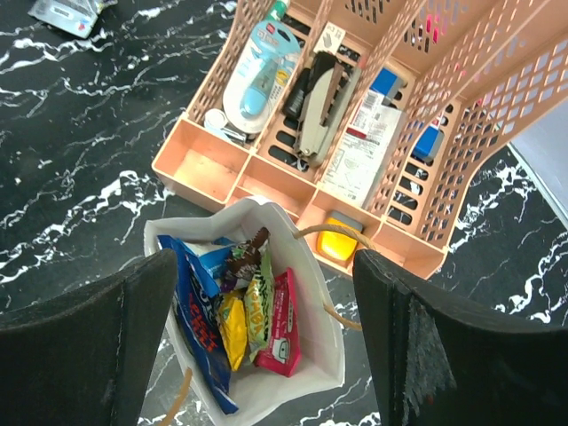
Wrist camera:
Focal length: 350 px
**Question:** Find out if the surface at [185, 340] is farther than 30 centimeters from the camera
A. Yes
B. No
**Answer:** B. No

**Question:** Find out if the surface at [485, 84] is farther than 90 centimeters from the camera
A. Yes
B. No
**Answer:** B. No

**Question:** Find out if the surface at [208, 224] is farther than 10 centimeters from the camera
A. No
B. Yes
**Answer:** B. Yes

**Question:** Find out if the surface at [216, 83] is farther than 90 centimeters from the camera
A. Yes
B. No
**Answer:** B. No

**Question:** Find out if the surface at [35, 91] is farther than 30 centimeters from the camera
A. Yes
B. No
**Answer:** A. Yes

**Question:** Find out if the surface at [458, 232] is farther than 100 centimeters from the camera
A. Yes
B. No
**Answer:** B. No

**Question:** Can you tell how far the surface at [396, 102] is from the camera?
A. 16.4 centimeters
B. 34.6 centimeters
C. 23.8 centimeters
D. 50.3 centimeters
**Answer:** D. 50.3 centimeters

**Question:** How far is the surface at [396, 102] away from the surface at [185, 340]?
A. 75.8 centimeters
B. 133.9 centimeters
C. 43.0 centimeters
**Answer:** C. 43.0 centimeters

